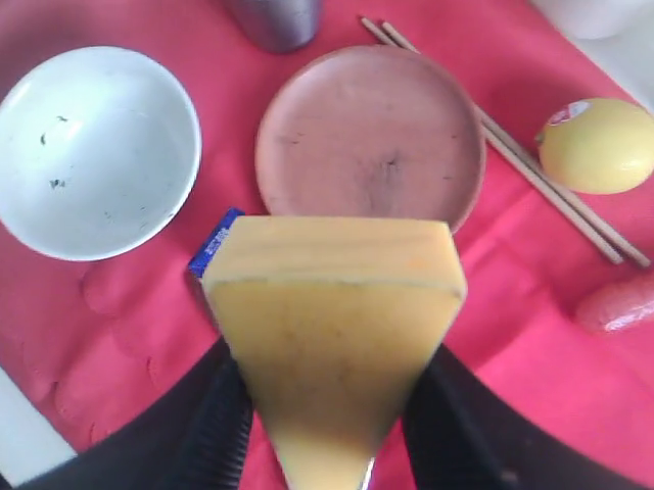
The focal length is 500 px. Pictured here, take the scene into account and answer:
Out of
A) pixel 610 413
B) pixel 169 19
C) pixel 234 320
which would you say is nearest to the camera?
pixel 234 320

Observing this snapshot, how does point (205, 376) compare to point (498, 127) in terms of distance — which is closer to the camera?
point (205, 376)

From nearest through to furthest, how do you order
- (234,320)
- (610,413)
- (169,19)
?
(234,320) < (610,413) < (169,19)

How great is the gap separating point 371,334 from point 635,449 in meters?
0.303

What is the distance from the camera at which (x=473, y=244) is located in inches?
12.97

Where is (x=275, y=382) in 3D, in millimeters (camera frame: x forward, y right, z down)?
(100, -10, 31)

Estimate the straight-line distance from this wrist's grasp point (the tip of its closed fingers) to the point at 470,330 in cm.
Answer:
22.1

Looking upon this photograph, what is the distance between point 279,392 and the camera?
0.102 metres

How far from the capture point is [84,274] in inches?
13.26

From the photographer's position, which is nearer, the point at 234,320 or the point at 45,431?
the point at 234,320

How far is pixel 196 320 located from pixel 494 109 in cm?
24.3

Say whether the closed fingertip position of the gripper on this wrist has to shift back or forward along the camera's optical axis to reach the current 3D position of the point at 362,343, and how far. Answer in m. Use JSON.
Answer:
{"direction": "back", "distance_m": 0.028}

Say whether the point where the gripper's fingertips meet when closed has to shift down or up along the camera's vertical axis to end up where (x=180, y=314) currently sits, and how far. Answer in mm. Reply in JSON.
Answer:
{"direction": "down", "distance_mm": 25}

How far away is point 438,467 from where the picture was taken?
8.8 cm

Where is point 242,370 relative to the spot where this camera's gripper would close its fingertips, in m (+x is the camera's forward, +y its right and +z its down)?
(-0.020, -0.018, -0.005)

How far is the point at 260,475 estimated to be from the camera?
314 millimetres

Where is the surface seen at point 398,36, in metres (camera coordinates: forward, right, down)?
(0.353, 0.051, -0.132)

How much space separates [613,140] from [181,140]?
0.838 ft

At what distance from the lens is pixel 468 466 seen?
72 millimetres

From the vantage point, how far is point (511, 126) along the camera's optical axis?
33.9 centimetres

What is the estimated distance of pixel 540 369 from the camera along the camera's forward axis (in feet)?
1.029

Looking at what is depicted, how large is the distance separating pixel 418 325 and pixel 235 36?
325 millimetres

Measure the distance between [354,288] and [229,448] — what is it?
4.0 centimetres

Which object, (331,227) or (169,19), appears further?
(169,19)

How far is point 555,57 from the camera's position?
34.1 centimetres

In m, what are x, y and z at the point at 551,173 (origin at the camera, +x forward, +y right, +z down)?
(0.315, 0.141, -0.033)

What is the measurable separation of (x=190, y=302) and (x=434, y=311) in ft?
0.886
